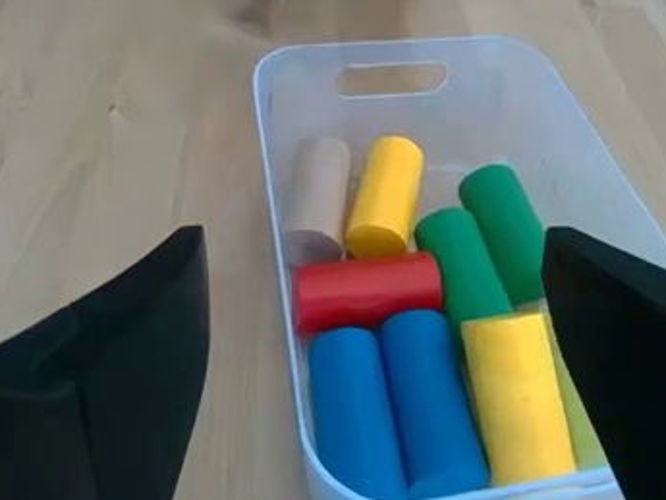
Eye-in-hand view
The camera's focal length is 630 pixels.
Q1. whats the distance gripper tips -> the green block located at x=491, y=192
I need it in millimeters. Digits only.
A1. 206

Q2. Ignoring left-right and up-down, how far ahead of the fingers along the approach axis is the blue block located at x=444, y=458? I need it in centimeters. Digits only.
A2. 6.8

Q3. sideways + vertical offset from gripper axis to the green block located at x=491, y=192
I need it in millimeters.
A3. right by 71 and down by 66

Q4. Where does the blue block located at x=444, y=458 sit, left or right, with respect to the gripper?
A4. right

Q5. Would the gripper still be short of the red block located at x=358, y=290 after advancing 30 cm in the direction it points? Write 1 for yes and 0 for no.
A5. 0

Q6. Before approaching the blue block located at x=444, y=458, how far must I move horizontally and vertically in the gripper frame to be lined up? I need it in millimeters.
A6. right by 31 and down by 115

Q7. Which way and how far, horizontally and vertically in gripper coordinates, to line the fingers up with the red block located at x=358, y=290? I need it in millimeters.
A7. right by 4 and down by 86

